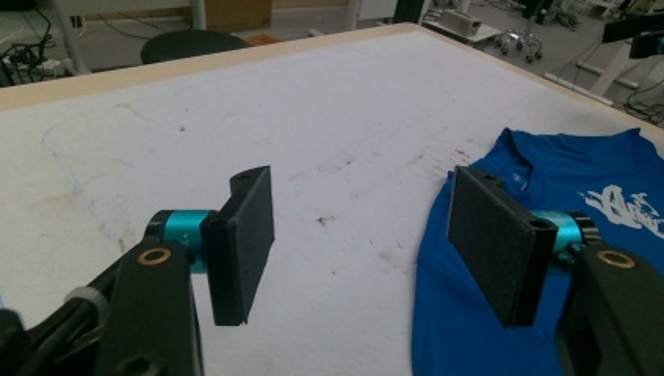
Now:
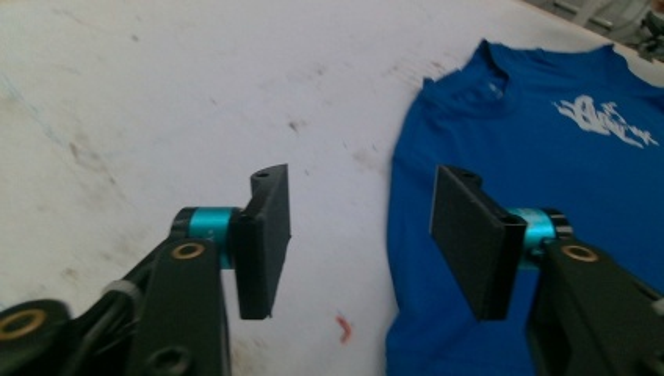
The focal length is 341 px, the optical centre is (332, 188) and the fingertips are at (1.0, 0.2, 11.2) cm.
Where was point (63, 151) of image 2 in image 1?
[112, 246]
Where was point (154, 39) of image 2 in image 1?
[198, 130]
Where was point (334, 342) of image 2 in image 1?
out of view
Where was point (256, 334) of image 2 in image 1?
out of view
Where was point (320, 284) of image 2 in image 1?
out of view
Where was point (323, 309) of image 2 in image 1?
out of view
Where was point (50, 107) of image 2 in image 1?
[106, 201]
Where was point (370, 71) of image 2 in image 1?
[396, 160]
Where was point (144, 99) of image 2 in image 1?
[187, 192]
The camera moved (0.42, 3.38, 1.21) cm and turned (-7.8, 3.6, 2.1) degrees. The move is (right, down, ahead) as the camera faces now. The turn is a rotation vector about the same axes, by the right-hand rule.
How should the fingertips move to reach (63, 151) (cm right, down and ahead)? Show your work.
Same point in image 1: (112, 246)
Lens distortion: small
Without the rotation = (112, 246) rotated by (7.8, -3.6, -2.1) degrees = (86, 209)
Parallax in y = 209 - 151 = 58 px
Pixels from centre = 209 - 188 = 21 px
Depth = (focal length * move down - pixels from centre * move ahead) / parallax = (341 * 3.38 - 21 * 1.21) / 58 = (1152.58 - 25.41) / 58 = 1127.17 / 58 = 19.4 cm
Right of the camera: about -15.5 cm
Down from the camera: about -2.1 cm
From the fingertips = (right, down, depth) - fingertips = (-15.5, -2.1, 19.4) - (1.0, 0.2, 11.2) = (-16.5, -2.3, 8.2) cm
Would the fingertips close on that exact spot? no
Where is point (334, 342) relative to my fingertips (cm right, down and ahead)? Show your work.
Same point in image 1: out of view, so can't triangulate
Depth: about 14.9 cm
Right of the camera = (x - centre x) * depth / focal length = (334 - 332) * 14.9 / 341 = 0.1 cm
Down from the camera = (y - centre y) * depth / focal length = (342 - 188) * 14.9 / 341 = 6.7 cm
From the fingertips = (right, down, depth) - fingertips = (0.1, 6.7, 14.9) - (1.0, 0.2, 11.2) = (-0.9, 6.5, 3.7) cm
Would the fingertips close on that exact spot? no
